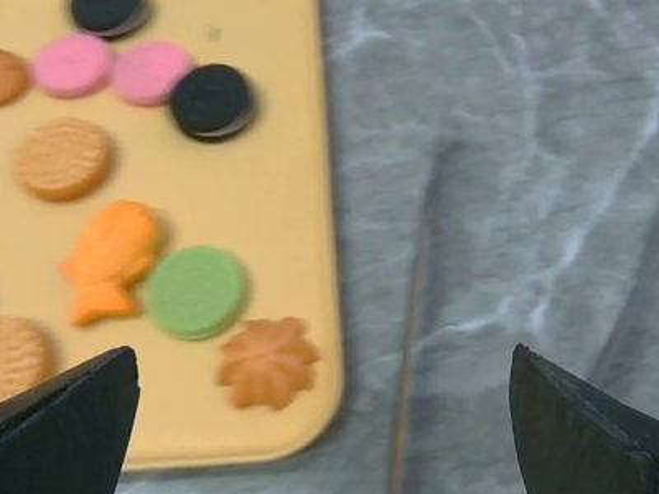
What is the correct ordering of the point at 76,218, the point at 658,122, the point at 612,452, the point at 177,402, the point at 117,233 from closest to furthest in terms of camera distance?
the point at 612,452, the point at 177,402, the point at 117,233, the point at 76,218, the point at 658,122

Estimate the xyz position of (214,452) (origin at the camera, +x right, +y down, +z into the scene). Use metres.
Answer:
(-0.048, 0.085, 0.265)

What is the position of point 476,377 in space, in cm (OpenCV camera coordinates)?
(6.5, 5.7, 28.0)

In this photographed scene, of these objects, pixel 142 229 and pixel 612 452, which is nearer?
pixel 612 452

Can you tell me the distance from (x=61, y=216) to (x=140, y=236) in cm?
5.4

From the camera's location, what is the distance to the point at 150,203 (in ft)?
1.079

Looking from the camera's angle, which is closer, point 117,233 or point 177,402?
point 177,402

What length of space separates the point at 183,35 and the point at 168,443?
0.239 meters

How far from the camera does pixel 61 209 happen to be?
32.9 cm

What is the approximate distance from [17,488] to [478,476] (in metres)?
0.203

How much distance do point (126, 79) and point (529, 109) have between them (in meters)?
0.222

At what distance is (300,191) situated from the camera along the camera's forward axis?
1.079 ft

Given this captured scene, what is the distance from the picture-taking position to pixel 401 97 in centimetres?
36.2

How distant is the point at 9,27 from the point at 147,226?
18.7 centimetres

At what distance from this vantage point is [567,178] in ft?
1.087

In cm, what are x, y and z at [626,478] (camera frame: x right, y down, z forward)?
(4.0, 3.1, 8.5)

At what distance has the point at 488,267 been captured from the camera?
1.007 ft

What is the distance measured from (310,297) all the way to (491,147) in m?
0.129

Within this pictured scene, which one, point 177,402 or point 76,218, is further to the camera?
point 76,218

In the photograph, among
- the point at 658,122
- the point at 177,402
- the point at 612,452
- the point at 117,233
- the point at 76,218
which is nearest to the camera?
the point at 612,452

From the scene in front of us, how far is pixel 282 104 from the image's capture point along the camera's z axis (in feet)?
1.176

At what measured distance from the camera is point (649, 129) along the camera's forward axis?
13.61 inches

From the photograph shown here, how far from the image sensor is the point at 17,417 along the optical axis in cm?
10.1
